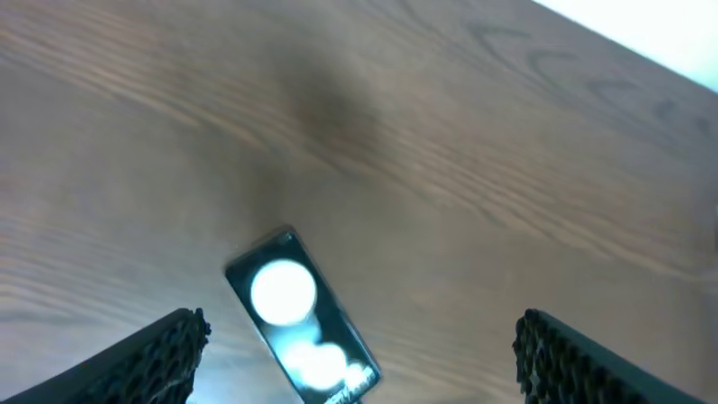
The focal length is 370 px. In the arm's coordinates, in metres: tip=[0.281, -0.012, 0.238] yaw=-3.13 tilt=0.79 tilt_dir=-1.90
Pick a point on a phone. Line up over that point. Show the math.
Phone: at (325, 359)
Going straight down, the gripper lands at: (271, 312)
Gap right in the picture ≈ 0.051 m
Gap up in the picture ≈ -0.041 m
Picture right, in the arm's axes = (cos(yaw), sin(yaw)) = (cos(-3.13), sin(-3.13)) = (-1.000, -0.012)
Picture up, in the arm's axes = (-sin(yaw), cos(yaw)) = (0.012, -1.000)
Move = gap right * picture right + gap up * picture up = 0.051 * (-1.000, -0.012) + (-0.041) * (0.012, -1.000) = (-0.051, 0.040) m
New position = tip + move = (0.281, -0.012) + (-0.051, 0.040) = (0.230, 0.028) m
Length of the move = sqrt((-0.051)^2 + 0.040^2) = 0.065 m
Lined up before the move (within 0.02 m)? 0.065 >= 0.02, so no
